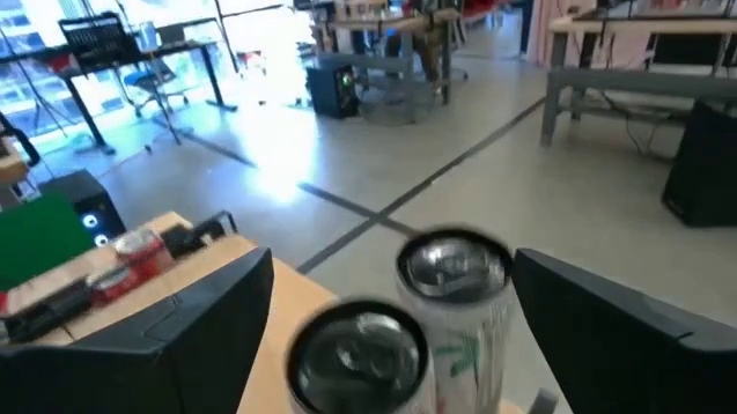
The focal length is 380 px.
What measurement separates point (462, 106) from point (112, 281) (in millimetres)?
3498

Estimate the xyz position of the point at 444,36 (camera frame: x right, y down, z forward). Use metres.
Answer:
(0.669, -1.498, 3.295)

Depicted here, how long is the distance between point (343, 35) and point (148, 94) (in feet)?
7.829

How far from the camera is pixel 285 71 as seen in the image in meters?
4.590

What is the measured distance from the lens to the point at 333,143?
3222mm

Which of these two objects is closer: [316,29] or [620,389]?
[620,389]

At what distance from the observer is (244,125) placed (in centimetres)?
388.7

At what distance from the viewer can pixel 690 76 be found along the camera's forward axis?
1994 millimetres

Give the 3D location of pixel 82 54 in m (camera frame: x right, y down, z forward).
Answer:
(-2.504, -1.332, 3.255)

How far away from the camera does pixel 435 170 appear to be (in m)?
2.620

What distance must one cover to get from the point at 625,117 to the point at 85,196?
10.282 ft

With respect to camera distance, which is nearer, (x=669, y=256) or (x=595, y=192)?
(x=669, y=256)

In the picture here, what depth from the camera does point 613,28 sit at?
7.150 ft

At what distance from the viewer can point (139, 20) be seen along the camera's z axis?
3.838 metres

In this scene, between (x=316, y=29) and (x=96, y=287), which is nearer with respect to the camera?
(x=96, y=287)

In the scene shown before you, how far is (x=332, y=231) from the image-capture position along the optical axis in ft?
7.031

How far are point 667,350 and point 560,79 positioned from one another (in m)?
3.031

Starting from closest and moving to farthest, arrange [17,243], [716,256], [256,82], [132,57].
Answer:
[17,243] < [716,256] < [132,57] < [256,82]

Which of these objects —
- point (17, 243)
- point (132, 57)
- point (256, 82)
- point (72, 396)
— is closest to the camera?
point (72, 396)

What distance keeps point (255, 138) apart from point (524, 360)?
2.980 metres

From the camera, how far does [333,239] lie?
2076 millimetres

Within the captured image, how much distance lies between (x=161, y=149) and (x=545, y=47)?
4.251 metres

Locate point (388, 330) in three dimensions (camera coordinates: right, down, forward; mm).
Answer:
(8, 48, 148)
